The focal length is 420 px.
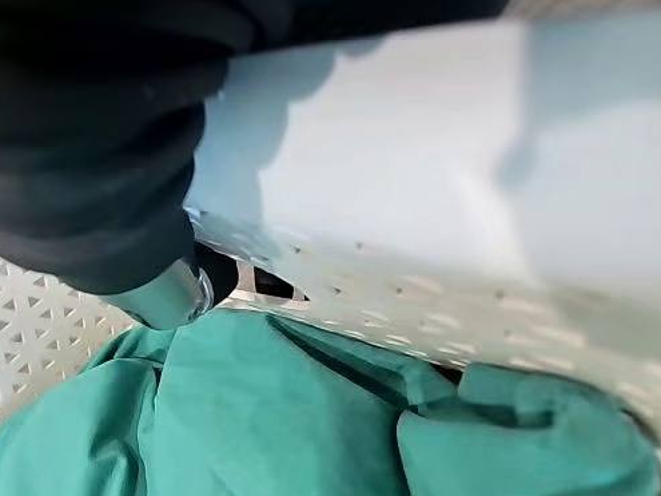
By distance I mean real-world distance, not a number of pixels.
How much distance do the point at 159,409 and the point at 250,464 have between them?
1.65 inches

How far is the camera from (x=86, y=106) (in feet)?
0.160

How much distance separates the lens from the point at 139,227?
0.064m

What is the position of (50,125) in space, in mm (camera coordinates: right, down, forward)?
(-32, -14, 48)

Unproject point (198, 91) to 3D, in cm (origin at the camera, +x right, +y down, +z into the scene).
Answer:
(-1.8, -2.0, 5.7)

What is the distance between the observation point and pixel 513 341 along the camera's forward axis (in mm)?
82

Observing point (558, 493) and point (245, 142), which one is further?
point (558, 493)

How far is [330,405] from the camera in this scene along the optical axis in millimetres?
116

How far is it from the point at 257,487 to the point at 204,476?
0.77 inches

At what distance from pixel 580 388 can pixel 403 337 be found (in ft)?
0.130

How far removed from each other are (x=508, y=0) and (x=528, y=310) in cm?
5.3

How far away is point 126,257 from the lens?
0.222 ft

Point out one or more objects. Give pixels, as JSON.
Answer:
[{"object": "teal garment", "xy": [283, 477]}]

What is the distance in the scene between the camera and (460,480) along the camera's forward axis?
10.3cm

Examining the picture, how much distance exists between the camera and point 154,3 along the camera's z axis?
4.5cm

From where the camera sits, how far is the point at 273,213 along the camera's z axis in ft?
0.209

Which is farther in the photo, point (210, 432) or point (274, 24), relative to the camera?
point (210, 432)

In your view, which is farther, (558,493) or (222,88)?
(558,493)
